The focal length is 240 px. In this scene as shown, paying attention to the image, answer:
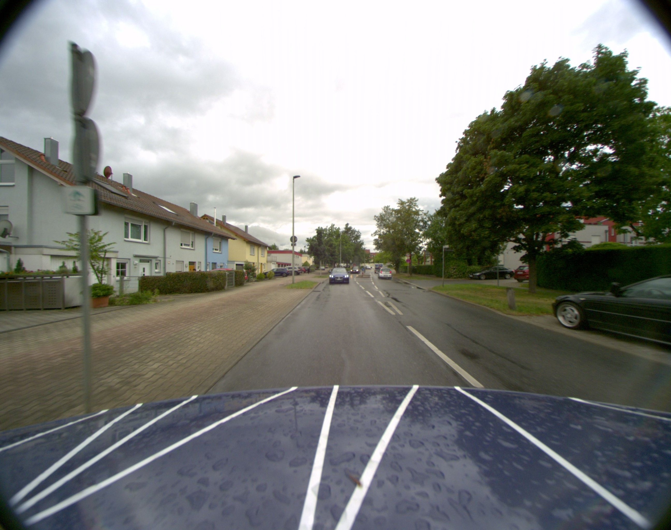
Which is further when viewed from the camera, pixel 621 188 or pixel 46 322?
pixel 621 188

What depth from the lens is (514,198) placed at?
9254 millimetres

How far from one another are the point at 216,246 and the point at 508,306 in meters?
25.7

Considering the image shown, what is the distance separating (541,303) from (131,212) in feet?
71.5

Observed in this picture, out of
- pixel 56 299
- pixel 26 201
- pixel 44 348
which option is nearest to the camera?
pixel 44 348

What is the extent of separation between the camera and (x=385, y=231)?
134 feet

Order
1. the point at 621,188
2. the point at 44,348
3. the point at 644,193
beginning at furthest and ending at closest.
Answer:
the point at 621,188 → the point at 644,193 → the point at 44,348

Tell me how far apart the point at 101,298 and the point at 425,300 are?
12.9 m

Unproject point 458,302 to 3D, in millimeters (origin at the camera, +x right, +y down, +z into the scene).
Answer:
(5303, 1502, 10237)

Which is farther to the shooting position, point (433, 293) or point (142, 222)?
point (142, 222)

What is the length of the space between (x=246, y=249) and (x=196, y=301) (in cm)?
2415

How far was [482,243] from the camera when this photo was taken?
40.1 ft

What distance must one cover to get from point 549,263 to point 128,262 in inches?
1042

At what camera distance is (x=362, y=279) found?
25.6 metres

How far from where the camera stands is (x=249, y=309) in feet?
28.7

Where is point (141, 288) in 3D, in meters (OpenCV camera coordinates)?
(-10.54, 1.10, 12.72)

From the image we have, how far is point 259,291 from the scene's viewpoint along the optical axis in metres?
14.6

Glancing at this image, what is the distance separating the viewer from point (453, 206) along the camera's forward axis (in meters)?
12.1

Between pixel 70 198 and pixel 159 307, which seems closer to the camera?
pixel 70 198

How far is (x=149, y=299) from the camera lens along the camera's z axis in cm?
953

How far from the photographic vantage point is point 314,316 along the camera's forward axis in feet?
25.7

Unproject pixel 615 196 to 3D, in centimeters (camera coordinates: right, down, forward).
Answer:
(1064, -273, 899)

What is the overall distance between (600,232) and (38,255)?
56139 mm
